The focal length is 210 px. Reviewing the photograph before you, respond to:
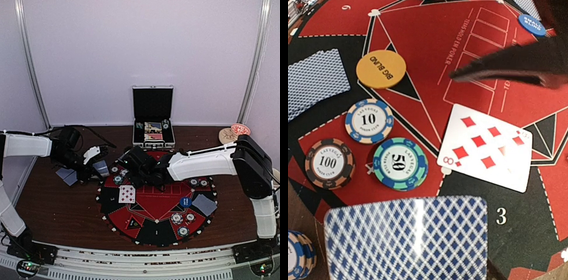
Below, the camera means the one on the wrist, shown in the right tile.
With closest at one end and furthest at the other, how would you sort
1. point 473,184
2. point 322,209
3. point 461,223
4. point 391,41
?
point 461,223, point 322,209, point 473,184, point 391,41

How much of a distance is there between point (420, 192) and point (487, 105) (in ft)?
0.345

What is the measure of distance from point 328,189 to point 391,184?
5.2 centimetres

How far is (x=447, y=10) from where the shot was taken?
0.248 metres

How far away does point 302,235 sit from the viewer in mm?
130

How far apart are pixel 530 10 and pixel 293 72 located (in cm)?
36.4

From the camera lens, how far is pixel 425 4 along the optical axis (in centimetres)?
24.8

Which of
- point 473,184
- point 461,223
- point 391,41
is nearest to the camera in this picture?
point 461,223

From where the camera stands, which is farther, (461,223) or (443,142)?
(443,142)

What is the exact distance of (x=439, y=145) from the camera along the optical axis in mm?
178

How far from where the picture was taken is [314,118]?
170mm

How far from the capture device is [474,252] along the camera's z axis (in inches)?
2.52

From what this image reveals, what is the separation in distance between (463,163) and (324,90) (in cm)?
14.3

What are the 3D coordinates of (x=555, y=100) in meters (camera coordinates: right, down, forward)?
(0.151, -0.048, 0.218)

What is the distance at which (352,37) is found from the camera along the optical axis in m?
0.210

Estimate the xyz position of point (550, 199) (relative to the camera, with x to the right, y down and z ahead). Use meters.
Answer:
(0.118, 0.055, 0.174)

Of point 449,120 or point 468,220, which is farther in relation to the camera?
point 449,120

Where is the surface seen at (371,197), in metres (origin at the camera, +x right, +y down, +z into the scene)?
(-0.043, 0.044, 0.155)

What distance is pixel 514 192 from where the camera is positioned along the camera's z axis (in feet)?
0.563

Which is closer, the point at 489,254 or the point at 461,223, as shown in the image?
the point at 461,223

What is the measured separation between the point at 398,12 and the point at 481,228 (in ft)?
0.856

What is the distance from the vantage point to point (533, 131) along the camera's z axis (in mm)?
197

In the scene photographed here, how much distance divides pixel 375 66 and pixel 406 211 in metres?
0.168
